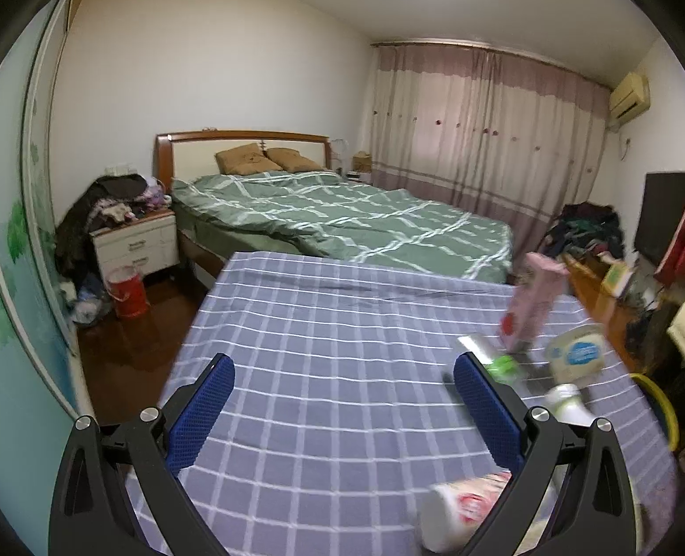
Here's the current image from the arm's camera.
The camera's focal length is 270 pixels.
How much is the distance from the green bed at 343,217 to the checkered table at 343,344 in m?
=> 1.1 m
How far is the surface at 128,149 to the surface at 416,243 in m?
=> 2.0 m
I'd like to know which is nearer the camera: the green bed at 343,217 or the checkered table at 343,344.
=> the checkered table
